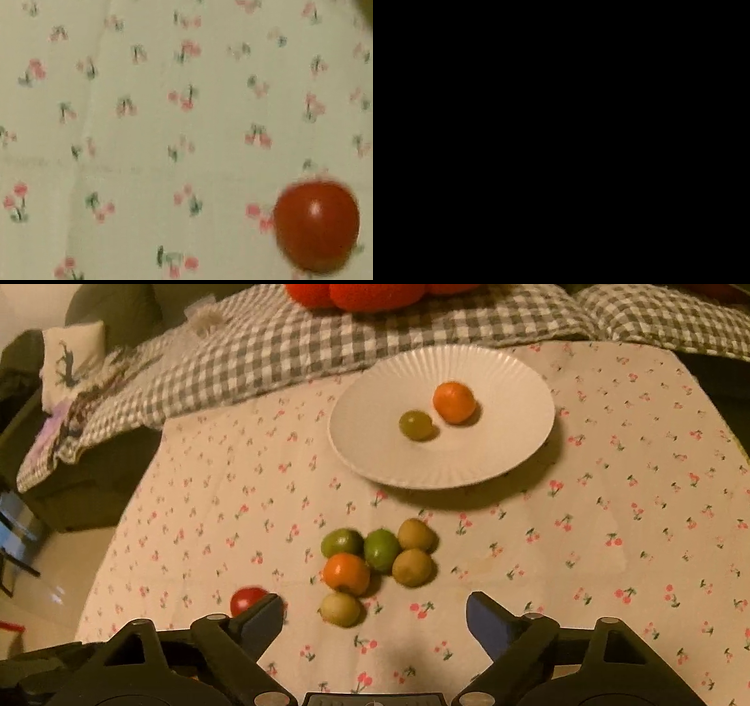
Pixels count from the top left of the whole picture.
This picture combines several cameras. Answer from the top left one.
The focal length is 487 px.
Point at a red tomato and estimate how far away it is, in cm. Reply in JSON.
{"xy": [315, 225], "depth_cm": 19.6}
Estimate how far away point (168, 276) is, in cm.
19.8
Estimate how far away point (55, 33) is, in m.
0.256
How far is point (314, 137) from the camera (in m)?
0.252
